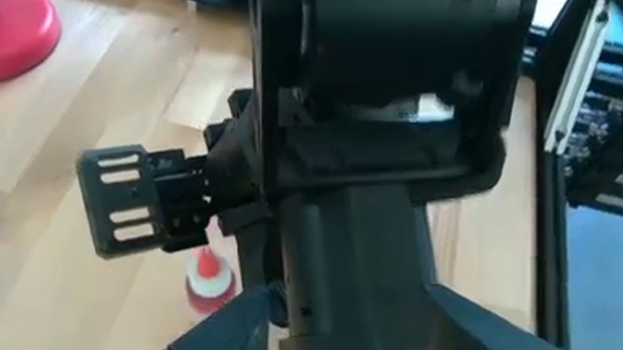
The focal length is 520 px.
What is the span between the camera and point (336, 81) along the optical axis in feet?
0.501

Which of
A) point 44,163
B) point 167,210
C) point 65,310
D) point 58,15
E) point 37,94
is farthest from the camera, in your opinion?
point 58,15

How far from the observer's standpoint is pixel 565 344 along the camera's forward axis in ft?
1.402

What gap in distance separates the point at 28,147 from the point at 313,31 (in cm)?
44.2

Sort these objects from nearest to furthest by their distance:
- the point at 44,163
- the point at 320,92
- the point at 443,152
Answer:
the point at 320,92 → the point at 443,152 → the point at 44,163

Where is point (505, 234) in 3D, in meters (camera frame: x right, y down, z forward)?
(0.179, 0.056, 0.491)

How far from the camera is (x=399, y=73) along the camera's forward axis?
15.3 centimetres

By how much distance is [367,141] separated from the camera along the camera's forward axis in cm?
17.2

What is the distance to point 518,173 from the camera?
0.539 meters

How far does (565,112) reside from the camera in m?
0.546

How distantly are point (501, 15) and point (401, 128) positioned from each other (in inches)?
1.82

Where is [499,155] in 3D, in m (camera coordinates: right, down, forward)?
(0.063, -0.006, 0.181)

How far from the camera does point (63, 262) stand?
421mm

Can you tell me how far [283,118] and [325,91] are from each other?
0.019m

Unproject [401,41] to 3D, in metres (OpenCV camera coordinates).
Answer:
(0.024, -0.035, 0.143)

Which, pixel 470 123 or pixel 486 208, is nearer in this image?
pixel 470 123

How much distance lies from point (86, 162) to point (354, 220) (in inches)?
5.95

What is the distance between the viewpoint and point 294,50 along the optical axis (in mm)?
149

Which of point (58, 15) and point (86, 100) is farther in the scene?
point (58, 15)

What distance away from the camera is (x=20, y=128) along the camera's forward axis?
500 millimetres

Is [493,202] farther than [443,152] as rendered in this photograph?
Yes

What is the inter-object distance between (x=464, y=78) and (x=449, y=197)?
0.142 ft

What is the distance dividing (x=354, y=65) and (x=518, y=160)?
447 millimetres
